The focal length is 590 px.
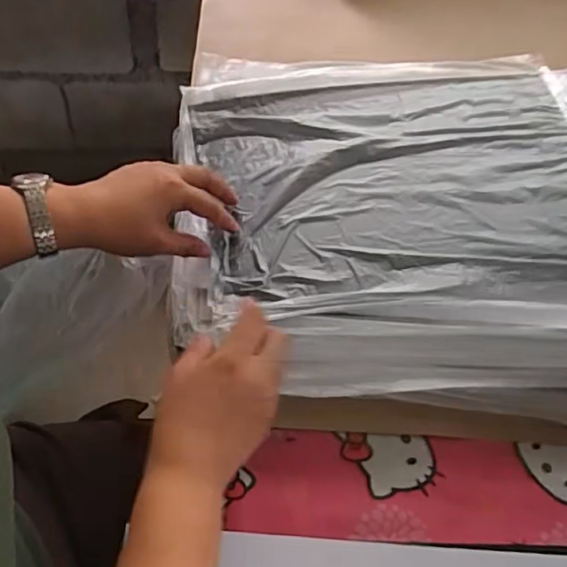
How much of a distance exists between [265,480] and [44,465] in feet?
0.633

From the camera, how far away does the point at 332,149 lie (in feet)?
1.921

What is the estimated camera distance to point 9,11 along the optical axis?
3.688 feet

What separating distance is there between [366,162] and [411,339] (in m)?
0.180

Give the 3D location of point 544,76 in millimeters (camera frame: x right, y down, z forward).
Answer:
(269, -213, 677)

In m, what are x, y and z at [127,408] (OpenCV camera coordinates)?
(-0.156, 0.126, 0.566)

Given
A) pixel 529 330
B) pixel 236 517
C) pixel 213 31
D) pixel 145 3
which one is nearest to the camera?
pixel 236 517

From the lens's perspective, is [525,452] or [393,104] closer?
[525,452]

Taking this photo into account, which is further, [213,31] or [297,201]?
[213,31]

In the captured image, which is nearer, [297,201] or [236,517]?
[236,517]

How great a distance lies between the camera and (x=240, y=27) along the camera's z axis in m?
0.777

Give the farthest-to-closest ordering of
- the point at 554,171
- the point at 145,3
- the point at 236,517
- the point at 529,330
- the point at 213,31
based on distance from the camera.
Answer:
the point at 145,3 > the point at 213,31 > the point at 554,171 > the point at 529,330 > the point at 236,517

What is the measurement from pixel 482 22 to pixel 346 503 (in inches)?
25.00

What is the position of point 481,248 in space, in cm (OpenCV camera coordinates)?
(17.1, -2.8, 54.6)

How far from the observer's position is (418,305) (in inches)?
20.05

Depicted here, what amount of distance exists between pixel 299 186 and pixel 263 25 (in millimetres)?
320

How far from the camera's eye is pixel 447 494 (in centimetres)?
50.2

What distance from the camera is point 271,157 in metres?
0.582

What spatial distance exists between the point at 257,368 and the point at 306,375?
10.1cm

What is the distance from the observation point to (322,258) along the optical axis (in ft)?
1.725

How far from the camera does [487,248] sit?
547mm

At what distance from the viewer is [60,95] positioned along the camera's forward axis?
4.198 feet

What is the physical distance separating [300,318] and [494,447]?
8.22 inches
